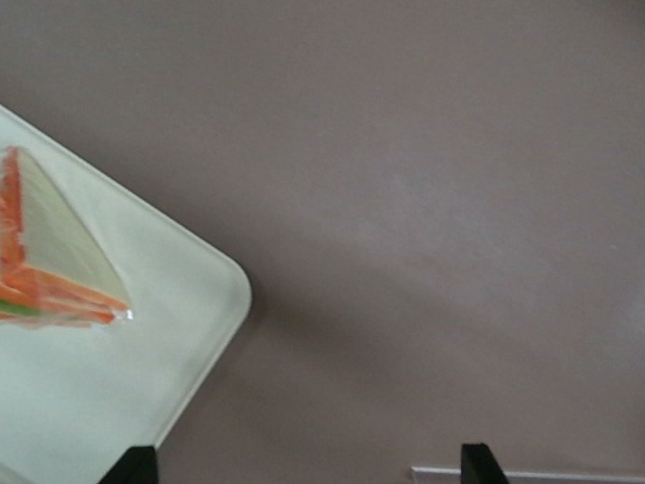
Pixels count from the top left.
How far does the tray @ column 29, row 413 sit to either side of the jaws?

25.1 cm left.

How far back from the lens is the tray @ column 29, row 413?

About 42.7 cm.

